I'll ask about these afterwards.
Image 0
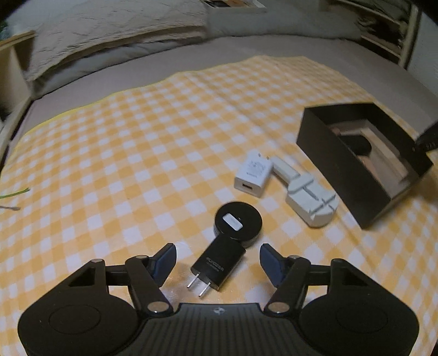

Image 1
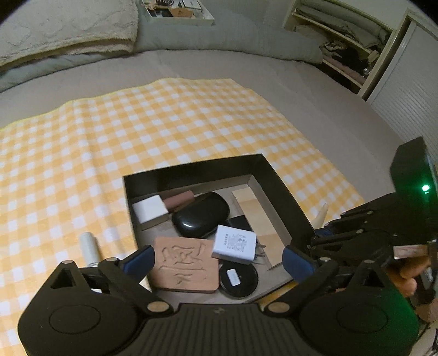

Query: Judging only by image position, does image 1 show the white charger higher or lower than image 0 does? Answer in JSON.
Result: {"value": "lower"}
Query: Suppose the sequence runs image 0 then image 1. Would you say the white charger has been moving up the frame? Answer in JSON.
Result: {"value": "no"}
